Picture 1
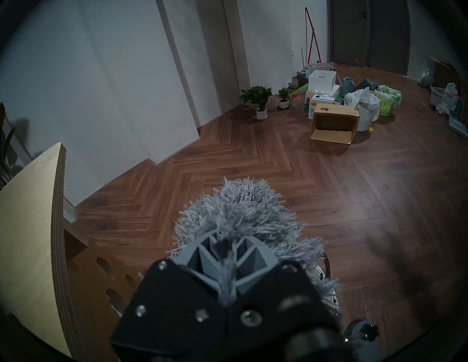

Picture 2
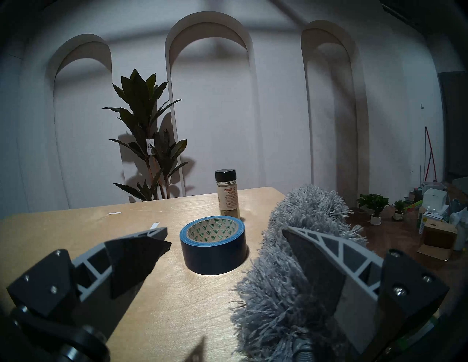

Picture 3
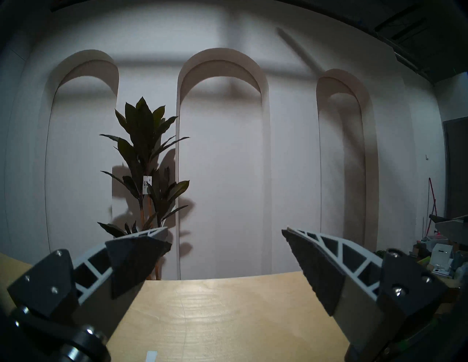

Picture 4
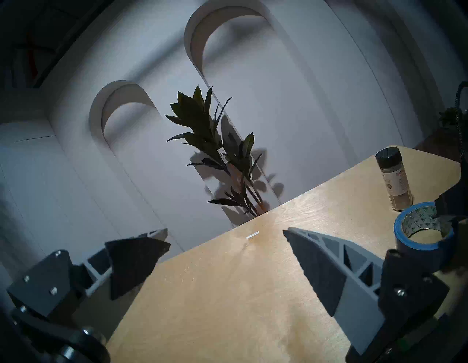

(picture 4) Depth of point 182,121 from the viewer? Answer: approx. 1.3 m
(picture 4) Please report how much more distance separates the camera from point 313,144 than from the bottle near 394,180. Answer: approx. 1.4 m
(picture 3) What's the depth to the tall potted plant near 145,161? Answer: approx. 1.2 m
